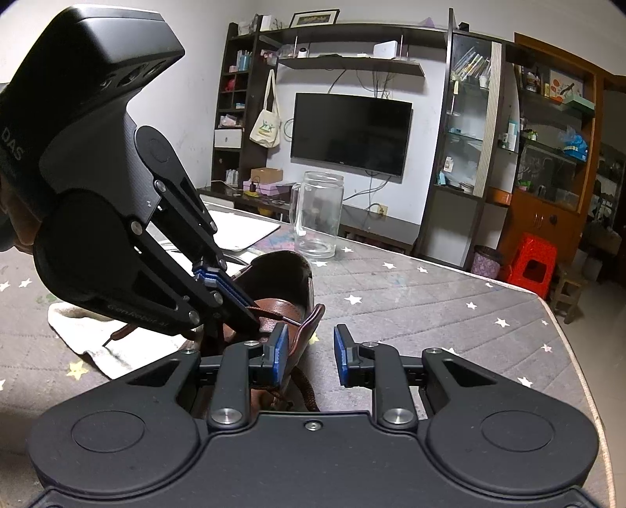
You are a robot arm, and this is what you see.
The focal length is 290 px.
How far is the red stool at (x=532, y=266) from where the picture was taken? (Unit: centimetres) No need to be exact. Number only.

171

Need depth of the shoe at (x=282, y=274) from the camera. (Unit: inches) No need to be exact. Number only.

11

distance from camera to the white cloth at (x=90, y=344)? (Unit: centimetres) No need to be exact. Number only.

22

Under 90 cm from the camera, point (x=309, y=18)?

No.

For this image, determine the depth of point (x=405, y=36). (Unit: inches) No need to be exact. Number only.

65

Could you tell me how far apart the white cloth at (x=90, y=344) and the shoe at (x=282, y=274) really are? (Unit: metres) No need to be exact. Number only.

0.22

